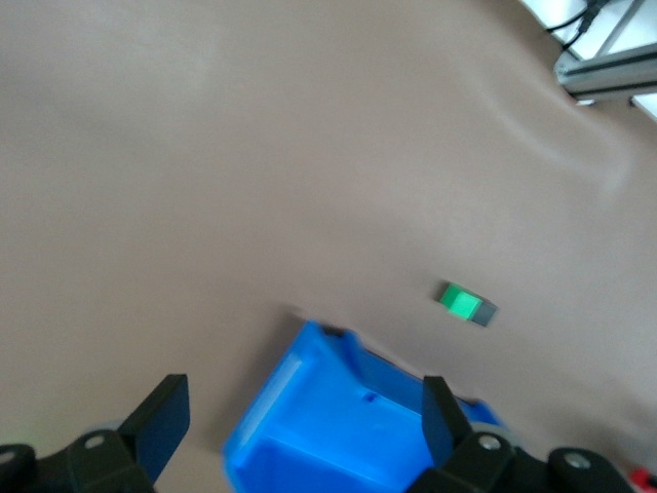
The green cube width?
A) 8.8cm
B) 5.1cm
C) 15.1cm
D) 3.0cm
B)
Let me know the depth of the blue bin.
A) 64.0cm
B) 14.5cm
C) 30.5cm
A)
What's the depth of the green cube in this frame?
A) 34.0cm
B) 20.0cm
C) 57.9cm
D) 11.7cm
C)
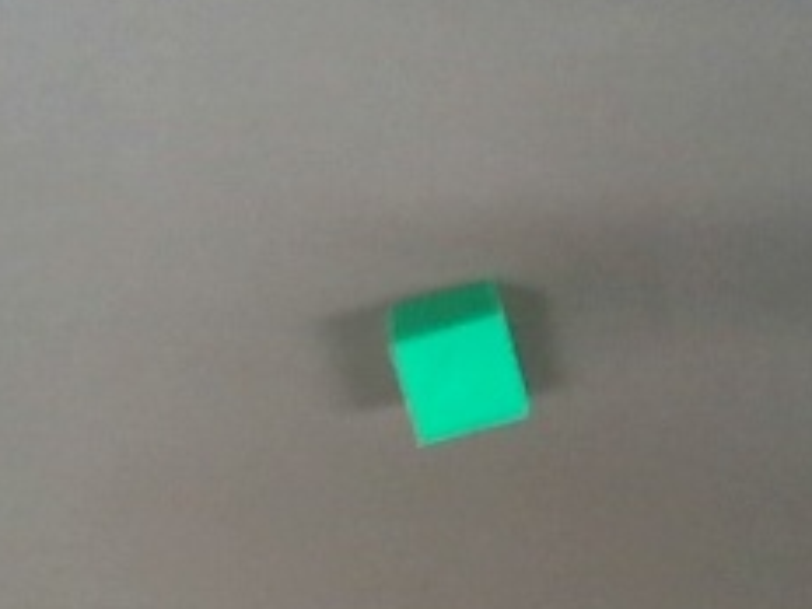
Let me know the depth of the green cube.
A) 41.3cm
B) 26.8cm
A)
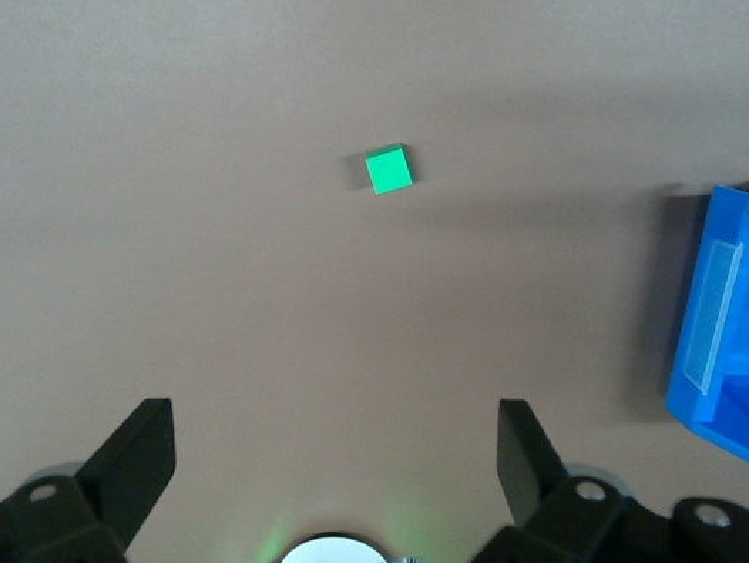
Let me know the depth of the green cube.
A) 51.3cm
B) 26.3cm
C) 100.2cm
D) 13.5cm
A)
